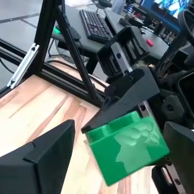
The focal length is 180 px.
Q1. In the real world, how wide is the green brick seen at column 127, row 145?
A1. 31 mm

